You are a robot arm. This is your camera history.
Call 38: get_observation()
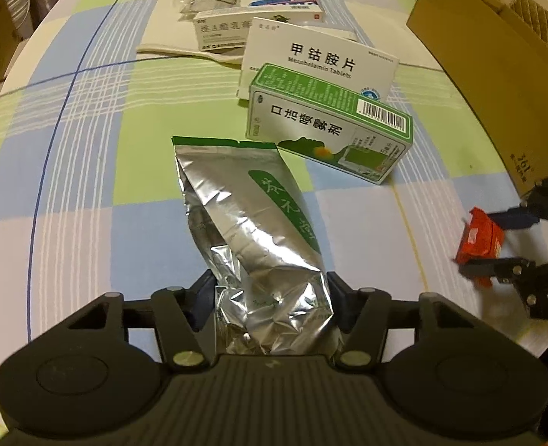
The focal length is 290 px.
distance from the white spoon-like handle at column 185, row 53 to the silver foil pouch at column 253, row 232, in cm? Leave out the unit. 22.6
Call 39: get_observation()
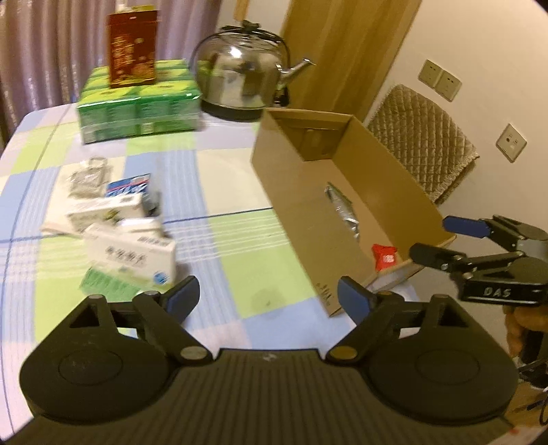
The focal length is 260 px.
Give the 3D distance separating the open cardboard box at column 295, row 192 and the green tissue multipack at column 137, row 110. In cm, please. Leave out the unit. 35.1
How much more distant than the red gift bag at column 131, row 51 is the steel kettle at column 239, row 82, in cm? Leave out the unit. 17.8
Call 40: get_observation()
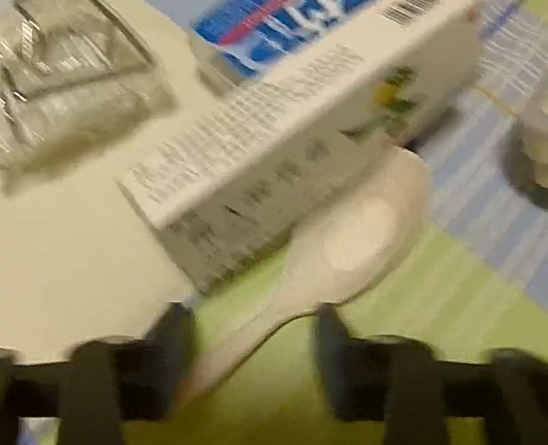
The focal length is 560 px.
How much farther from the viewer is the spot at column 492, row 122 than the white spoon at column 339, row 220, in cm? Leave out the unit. 3.3
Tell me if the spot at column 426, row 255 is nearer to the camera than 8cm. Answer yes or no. no
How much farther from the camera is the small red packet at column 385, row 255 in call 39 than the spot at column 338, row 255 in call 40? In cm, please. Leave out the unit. 23.7
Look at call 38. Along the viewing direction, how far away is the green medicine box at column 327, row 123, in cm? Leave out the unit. 17.9
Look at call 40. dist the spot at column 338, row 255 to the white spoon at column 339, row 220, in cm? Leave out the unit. 1.1
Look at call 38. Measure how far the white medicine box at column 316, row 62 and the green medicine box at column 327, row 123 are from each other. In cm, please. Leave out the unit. 5.9
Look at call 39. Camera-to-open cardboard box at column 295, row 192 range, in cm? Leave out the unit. 36.5
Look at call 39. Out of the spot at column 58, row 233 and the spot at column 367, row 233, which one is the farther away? spot at column 367, row 233
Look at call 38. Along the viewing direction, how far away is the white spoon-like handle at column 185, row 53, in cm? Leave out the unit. 24.5
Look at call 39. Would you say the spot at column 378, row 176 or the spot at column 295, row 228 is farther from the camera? spot at column 378, row 176
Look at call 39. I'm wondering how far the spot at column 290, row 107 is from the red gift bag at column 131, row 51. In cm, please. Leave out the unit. 57.8
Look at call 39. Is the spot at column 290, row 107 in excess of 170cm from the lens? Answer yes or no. no
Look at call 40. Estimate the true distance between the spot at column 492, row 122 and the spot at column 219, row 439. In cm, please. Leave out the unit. 15.8
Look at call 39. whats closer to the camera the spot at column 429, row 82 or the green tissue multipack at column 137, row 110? green tissue multipack at column 137, row 110
